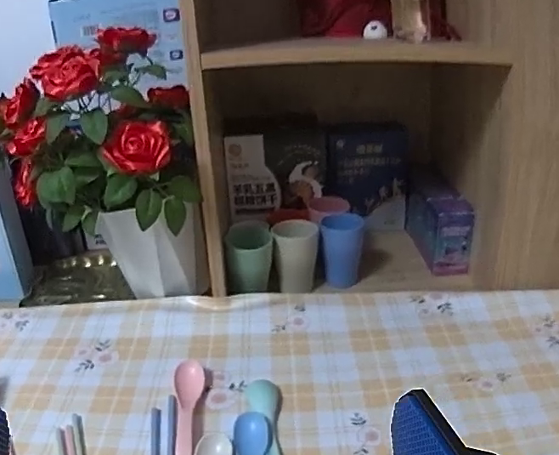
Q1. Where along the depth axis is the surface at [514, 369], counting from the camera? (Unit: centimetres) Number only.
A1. 60.1

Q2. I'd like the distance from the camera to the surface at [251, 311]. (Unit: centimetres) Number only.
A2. 74.0

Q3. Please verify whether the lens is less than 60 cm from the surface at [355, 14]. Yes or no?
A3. No.

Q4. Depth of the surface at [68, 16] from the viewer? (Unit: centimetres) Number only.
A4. 85.5

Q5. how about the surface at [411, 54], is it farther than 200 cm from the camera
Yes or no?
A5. No.

